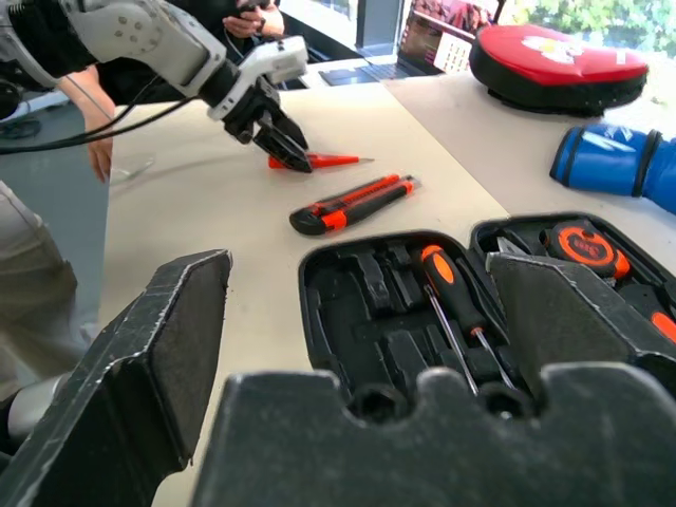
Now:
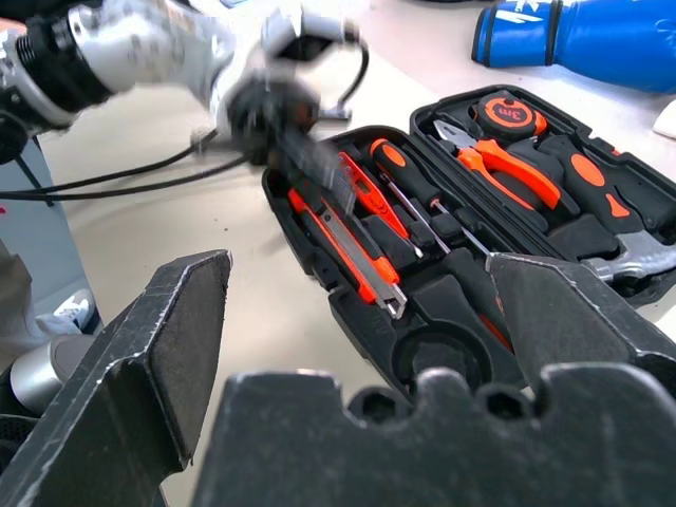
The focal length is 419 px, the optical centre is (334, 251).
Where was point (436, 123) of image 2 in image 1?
[500, 240]
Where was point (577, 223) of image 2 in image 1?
hidden
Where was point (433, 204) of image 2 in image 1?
[474, 332]
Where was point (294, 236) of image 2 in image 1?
[314, 336]
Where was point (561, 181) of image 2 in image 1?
hidden
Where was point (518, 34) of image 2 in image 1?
[604, 159]
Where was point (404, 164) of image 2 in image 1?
[452, 280]
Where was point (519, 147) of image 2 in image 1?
hidden
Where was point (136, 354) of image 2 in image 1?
on the gripper
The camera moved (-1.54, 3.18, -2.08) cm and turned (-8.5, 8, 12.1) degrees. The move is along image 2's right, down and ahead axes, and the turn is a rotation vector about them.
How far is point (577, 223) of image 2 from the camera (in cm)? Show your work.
Same point in image 1: hidden, so can't triangulate
Depth by eye ≈ 29.4 cm
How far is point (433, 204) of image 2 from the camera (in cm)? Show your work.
Same point in image 1: (474, 332)
Lens distortion: small
Corrected for the turn = (474, 332) rotated by (8.5, -8, -12.1) degrees = (417, 244)
Parallax in y = 244 - 204 = 40 px
Pixels from centre = 244 - 251 = -7 px
Depth = (focal length · move down - pixels from centre · move ahead) / parallax = (419 · 3.18 - (-7) · (-2.08)) / 40 = (1332.42 - 14.56) / 40 = 1317.86 / 40 = 32.9 cm
